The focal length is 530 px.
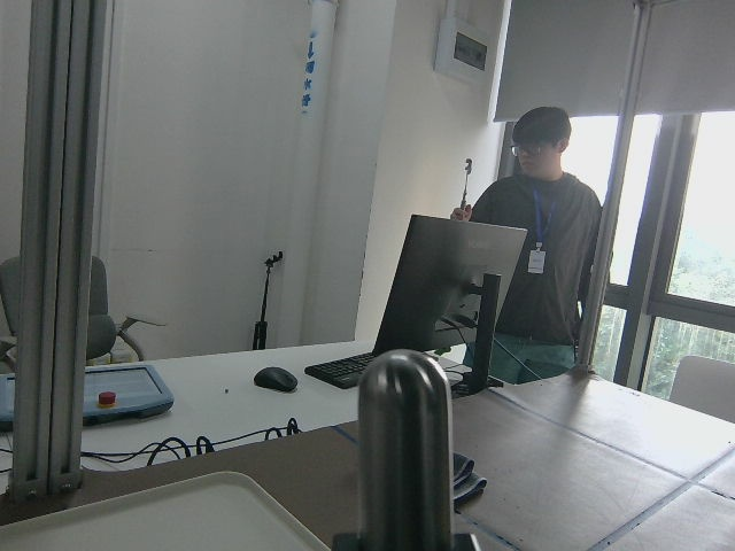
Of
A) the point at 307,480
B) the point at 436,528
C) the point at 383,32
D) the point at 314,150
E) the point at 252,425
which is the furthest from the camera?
the point at 314,150

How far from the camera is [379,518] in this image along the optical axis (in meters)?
0.118

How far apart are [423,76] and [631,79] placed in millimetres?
1445

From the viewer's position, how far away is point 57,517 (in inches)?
20.99

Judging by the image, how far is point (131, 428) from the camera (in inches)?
38.21

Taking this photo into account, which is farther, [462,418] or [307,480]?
[462,418]

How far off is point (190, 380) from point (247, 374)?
15.0cm

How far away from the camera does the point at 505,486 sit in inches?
28.87

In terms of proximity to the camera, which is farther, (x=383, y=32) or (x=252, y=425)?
(x=383, y=32)

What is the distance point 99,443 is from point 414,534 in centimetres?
94.4

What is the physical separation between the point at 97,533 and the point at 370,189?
2110mm

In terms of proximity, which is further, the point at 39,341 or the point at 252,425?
the point at 252,425

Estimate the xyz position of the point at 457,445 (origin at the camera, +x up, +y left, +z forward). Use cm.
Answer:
(-26.4, -14.1, 84.1)

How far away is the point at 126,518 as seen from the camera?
55.7 cm

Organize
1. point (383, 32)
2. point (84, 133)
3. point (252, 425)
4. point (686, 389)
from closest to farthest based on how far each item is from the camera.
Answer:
1. point (84, 133)
2. point (252, 425)
3. point (686, 389)
4. point (383, 32)

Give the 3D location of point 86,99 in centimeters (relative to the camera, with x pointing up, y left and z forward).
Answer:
(18.0, 28.3, 53.5)

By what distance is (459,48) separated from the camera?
2.673m

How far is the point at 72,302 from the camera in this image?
21.82 inches

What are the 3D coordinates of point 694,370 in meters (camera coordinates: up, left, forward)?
(-0.354, -1.261, 2.060)

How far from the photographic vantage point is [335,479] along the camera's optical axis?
694 mm

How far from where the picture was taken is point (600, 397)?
1.190 metres

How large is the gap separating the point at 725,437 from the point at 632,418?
0.168m

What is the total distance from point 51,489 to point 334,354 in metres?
1.079
